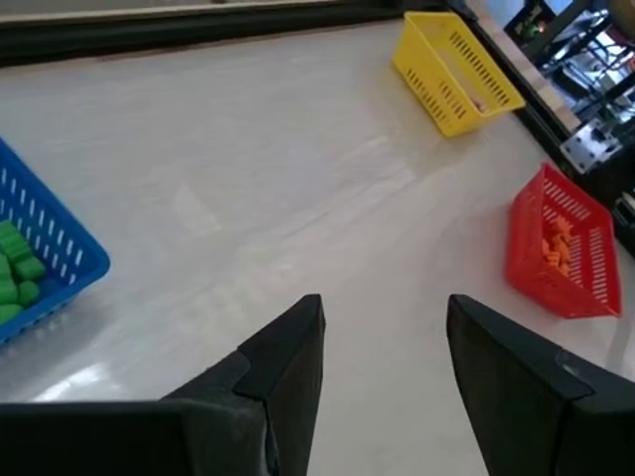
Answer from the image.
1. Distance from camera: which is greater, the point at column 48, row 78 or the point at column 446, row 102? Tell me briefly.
It would be the point at column 446, row 102.
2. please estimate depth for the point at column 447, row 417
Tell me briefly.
The camera is 330mm from the point at column 447, row 417.
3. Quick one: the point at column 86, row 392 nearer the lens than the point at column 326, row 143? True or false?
True
